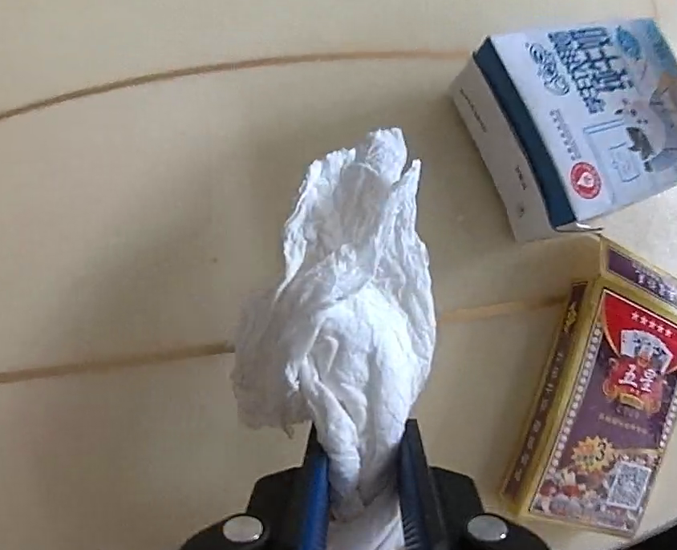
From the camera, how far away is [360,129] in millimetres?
172

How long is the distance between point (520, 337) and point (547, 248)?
0.119ft

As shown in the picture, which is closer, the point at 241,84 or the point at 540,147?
the point at 540,147

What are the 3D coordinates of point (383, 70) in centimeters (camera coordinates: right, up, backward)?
(1.6, 7.7, -17.5)

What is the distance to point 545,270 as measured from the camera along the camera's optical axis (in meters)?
0.17

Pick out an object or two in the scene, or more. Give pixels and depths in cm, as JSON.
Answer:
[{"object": "round cream table", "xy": [46, 187], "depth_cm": 15.6}, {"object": "crumpled white tissue", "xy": [346, 299], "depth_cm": 11.8}]

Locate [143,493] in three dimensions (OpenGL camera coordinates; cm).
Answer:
(-6.9, -7.5, -15.1)

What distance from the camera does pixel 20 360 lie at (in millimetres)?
150

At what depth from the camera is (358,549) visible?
109 millimetres

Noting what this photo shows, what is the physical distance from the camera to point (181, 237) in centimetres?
16.1

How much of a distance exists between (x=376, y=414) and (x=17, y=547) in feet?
0.52

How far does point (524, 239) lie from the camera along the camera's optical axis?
0.17m

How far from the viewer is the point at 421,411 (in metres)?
0.17

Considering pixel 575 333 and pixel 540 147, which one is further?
pixel 575 333

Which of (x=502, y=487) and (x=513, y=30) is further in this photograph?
(x=513, y=30)

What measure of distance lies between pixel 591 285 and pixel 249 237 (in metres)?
0.12

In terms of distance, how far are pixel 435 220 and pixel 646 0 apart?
189 millimetres

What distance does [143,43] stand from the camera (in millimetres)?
165
